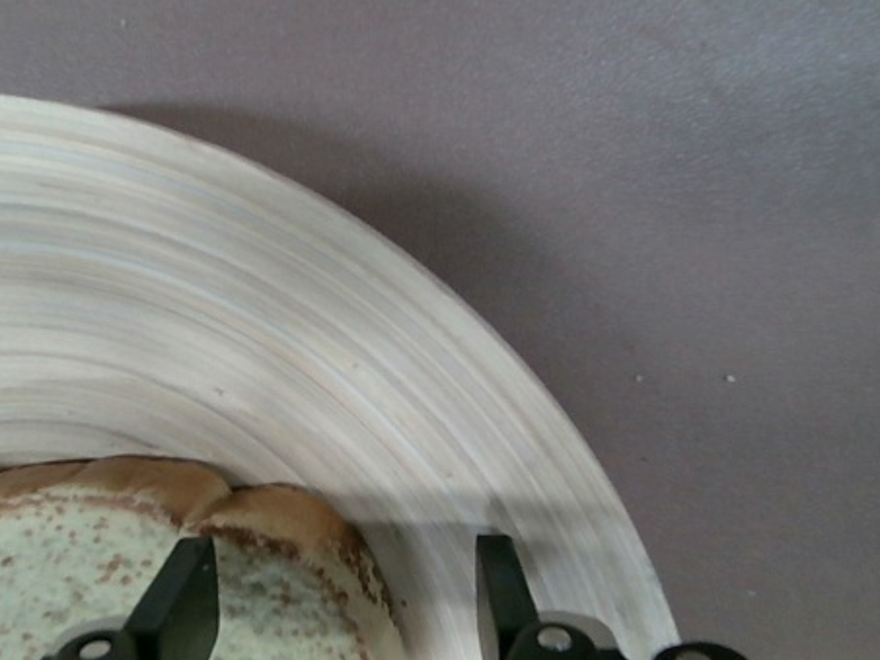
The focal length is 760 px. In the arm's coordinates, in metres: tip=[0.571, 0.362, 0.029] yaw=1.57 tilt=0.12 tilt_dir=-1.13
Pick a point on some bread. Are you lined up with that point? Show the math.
Bread: at (61, 606)
Spot straight below the gripper: (344, 571)
Gap right in the image ≈ -0.061 m
Gap up in the image ≈ -0.006 m
Image right, in the arm's axes = (cos(yaw), sin(yaw)) = (cos(1.57), sin(1.57)) = (0.001, 1.000)
Image up, in the arm's axes = (-sin(yaw), cos(yaw)) = (-1.000, 0.001)
Move = gap right · image right + gap up · image up = -0.061 · (0.001, 1.000) + (-0.006) · (-1.000, 0.001) = (0.006, -0.061) m
New position = tip + move = (0.571, 0.362) + (0.006, -0.061) = (0.577, 0.301) m
Length of the move = √(0.006² + (-0.061)²) = 0.061 m
Lined up (within 0.02 m)? 0.061 ≥ 0.02, so no
